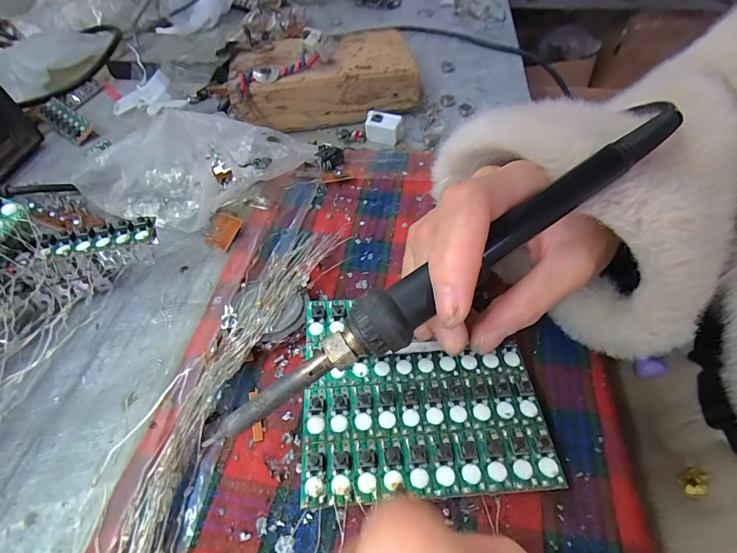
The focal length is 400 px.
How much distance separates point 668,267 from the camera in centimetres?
14.1

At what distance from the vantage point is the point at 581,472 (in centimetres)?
15.5

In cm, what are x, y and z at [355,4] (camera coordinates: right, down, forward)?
(-1.7, -34.0, 49.5)

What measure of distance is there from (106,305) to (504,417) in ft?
0.687

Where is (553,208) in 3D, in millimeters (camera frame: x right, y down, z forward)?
(68, -25, 146)

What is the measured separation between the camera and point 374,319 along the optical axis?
0.134 m

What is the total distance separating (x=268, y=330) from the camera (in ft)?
0.612

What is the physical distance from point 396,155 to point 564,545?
24.4 centimetres

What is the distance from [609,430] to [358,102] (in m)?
0.271

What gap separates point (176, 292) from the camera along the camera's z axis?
22.2 cm

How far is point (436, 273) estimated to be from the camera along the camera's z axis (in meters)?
0.129

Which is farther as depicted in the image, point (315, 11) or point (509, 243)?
point (315, 11)

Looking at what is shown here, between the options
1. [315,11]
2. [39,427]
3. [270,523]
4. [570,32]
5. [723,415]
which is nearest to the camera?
[270,523]

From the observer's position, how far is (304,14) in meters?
0.481

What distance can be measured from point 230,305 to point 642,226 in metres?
0.180

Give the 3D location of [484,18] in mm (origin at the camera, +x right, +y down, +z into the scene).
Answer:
(137, -307, 470)

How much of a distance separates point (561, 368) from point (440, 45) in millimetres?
372

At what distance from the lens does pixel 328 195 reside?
265mm

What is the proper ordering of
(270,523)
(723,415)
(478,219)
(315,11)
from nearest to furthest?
(478,219) → (270,523) → (723,415) → (315,11)

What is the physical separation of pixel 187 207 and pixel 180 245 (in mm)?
31

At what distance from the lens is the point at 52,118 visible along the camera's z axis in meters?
0.328

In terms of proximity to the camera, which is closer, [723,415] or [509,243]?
[509,243]

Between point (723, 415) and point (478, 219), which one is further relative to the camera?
point (723, 415)
